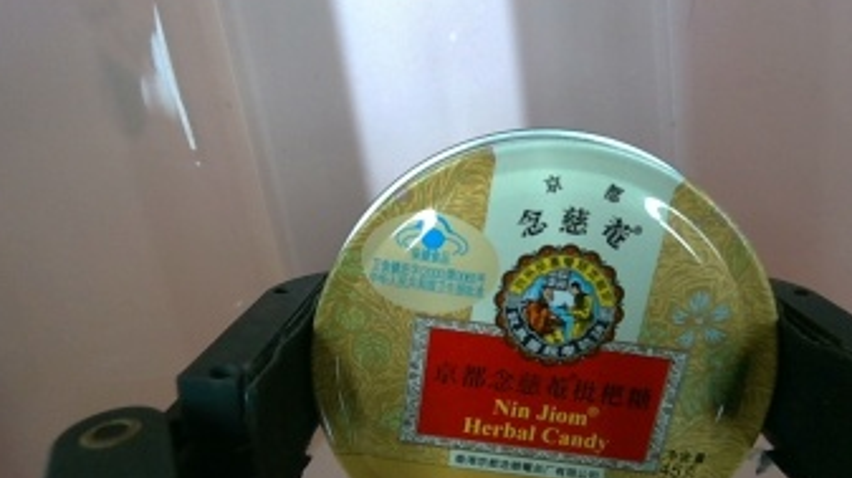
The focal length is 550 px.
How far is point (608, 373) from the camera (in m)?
0.070
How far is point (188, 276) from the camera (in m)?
0.190
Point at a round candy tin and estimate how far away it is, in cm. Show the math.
Location: (544, 352)
Endpoints: (314, 349), (774, 349)
Size in the image = 774 - 314 = 460 px
Actual size ≈ 6.0 cm
Depth = focal length × actual size / size in the image = 550 × 6.0 / 460 = 7.2 cm
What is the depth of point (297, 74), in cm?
17.7
